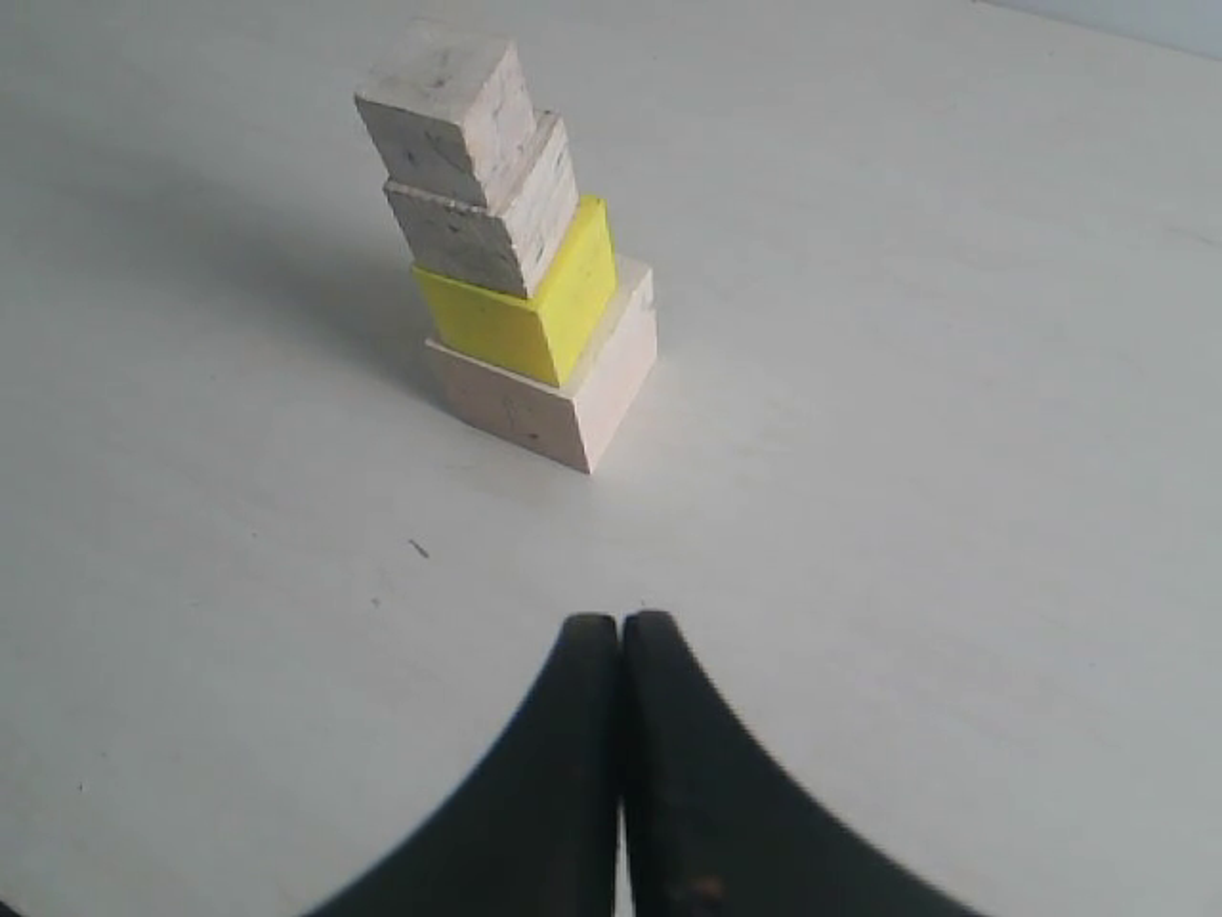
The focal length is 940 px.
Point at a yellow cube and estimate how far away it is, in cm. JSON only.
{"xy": [537, 335], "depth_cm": 37.9}
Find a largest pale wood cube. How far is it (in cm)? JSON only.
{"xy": [443, 104], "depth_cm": 29.5}
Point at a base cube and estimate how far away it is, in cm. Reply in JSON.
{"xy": [566, 425], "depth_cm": 43.6}
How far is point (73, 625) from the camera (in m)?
0.469
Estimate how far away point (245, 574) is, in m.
0.473
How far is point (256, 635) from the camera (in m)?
0.457
